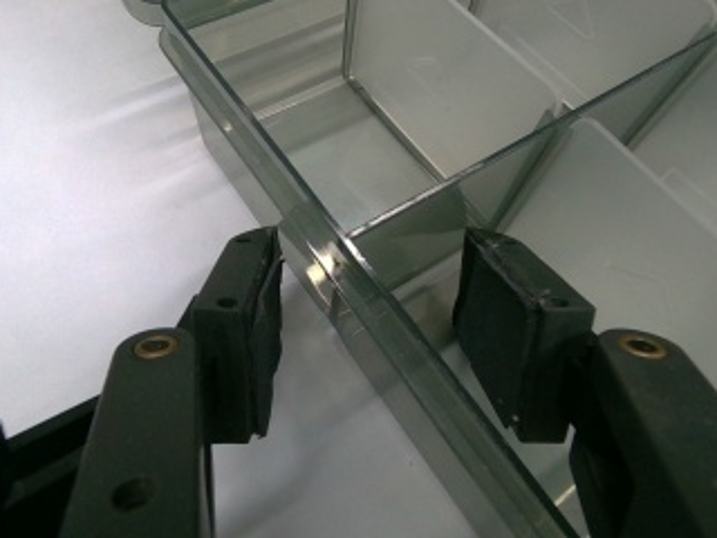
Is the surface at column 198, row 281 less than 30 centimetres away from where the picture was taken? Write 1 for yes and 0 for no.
1
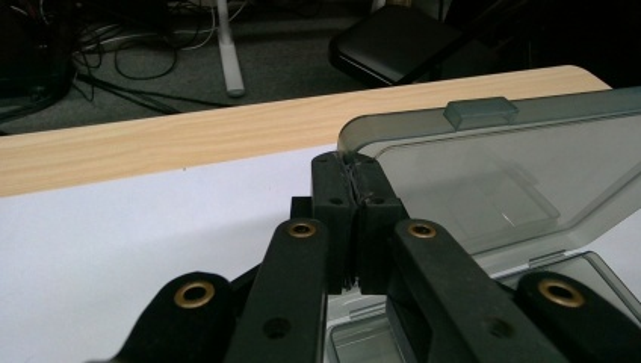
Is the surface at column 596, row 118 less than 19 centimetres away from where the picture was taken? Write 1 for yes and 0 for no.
1
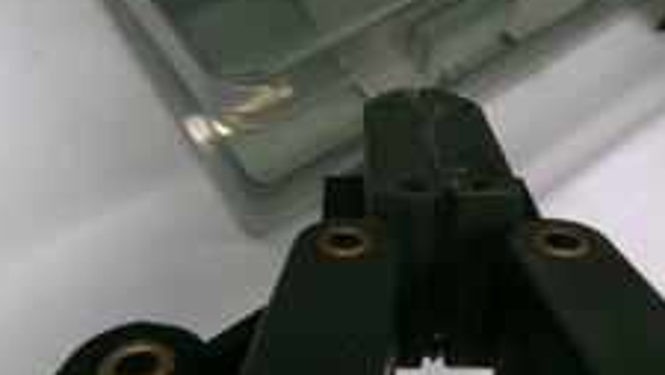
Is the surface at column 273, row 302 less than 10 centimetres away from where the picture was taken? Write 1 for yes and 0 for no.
1
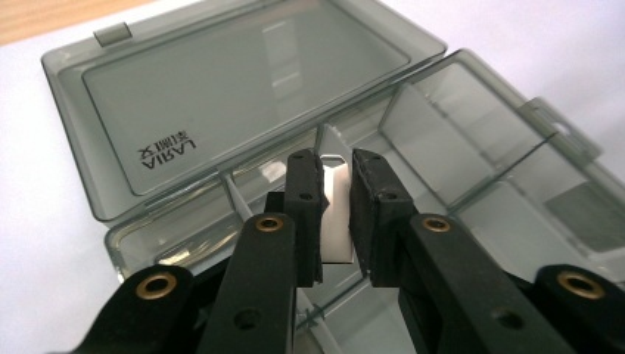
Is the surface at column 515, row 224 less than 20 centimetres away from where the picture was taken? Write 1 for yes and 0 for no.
1
